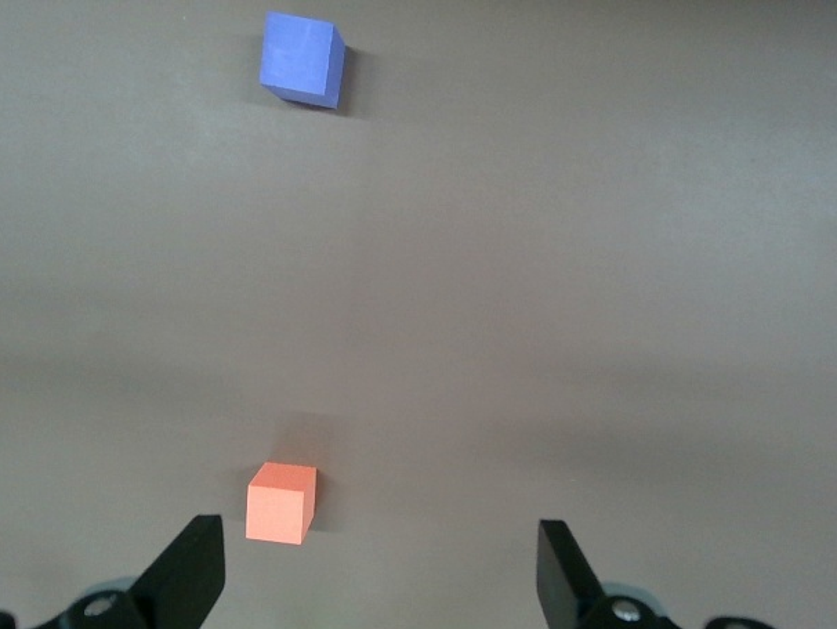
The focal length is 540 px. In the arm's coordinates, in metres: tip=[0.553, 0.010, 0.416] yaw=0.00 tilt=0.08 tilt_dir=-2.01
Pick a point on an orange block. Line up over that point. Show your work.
Orange block: pixel (282, 505)
Where the gripper would land: (420, 315)
Offset right in the image ≈ -0.147 m
Offset up in the image ≈ -0.193 m
Image right, in the arm's axes = (cos(yaw), sin(yaw)) = (cos(0.00), sin(0.00)) = (1.000, 0.000)
Image up, in the arm's axes = (-sin(yaw), cos(yaw)) = (0.000, 1.000)
Move = offset right * image right + offset up * image up = -0.147 * (1.000, 0.000) + (-0.193) * (0.000, 1.000) = (-0.147, -0.193) m
Goal = tip + move = (0.553, 0.010) + (-0.147, -0.193) = (0.406, -0.183) m
Length of the move = sqrt((-0.147)^2 + (-0.193)^2) = 0.243 m
Lined up to begin with (within 0.02 m)? 0.243 >= 0.02, so no
